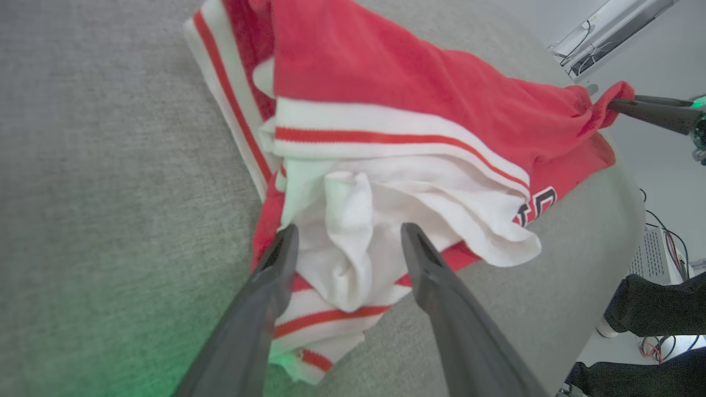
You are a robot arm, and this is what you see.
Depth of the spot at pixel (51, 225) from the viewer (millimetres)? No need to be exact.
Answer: 92
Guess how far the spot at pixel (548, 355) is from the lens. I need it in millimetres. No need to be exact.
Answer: 179
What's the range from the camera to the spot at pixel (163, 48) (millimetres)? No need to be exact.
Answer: 144
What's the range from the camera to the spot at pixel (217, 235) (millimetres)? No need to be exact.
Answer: 113
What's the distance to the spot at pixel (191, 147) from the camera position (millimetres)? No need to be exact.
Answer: 125
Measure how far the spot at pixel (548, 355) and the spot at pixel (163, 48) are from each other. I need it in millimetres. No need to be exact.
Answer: 303
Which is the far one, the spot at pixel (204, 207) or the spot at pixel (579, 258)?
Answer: spot at pixel (579, 258)
